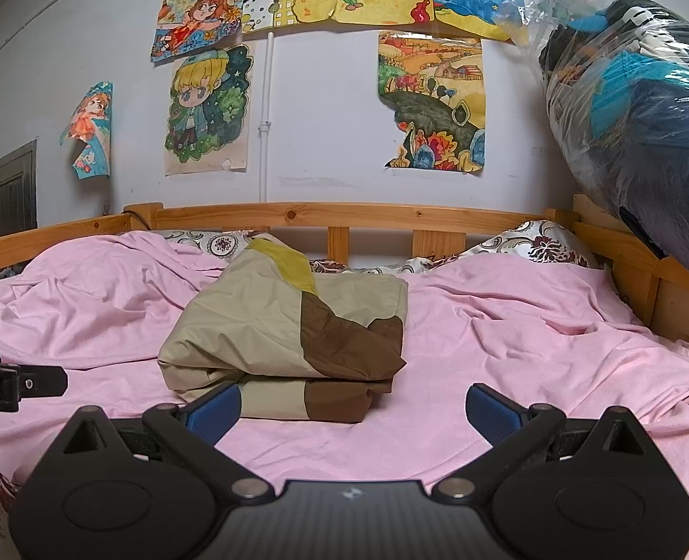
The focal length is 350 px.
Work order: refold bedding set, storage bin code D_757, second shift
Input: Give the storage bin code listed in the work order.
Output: D_757
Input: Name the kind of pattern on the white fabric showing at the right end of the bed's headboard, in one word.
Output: Floral
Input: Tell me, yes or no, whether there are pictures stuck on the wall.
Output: Yes, several colourful ones.
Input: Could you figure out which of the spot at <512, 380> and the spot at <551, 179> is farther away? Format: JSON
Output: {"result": "spot at <551, 179>"}
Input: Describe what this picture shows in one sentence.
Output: A gripper with two dark jaws faces a folded beige, brown and yellow cloth item on a bed with pink bedding, with colourful cartoon pictures on the wall behind.
